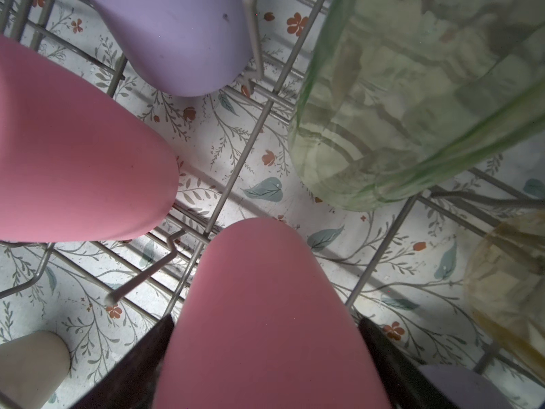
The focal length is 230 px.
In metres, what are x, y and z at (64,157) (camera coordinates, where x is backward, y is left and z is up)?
(-0.075, 0.070, 0.015)

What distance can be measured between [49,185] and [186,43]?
0.077 metres

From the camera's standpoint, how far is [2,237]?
3.09 inches

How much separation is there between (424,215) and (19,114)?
0.222 meters

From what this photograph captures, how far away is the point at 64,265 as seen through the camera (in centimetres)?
21.6

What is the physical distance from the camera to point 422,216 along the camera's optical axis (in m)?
0.177

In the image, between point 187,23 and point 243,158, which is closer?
point 187,23

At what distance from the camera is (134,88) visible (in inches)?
7.66

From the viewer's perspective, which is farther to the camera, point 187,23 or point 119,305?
point 119,305

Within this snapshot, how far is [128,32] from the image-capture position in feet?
0.328

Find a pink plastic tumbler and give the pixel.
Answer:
[262,318]

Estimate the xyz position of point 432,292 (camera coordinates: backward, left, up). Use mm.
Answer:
(-182, -125, -64)

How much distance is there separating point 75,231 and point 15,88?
2.18 inches

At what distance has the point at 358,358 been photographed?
0.226 feet

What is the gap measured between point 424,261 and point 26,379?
1.080 ft

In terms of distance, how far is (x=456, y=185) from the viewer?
0.174 metres

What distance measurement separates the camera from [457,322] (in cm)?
18.2

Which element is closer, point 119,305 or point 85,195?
point 85,195
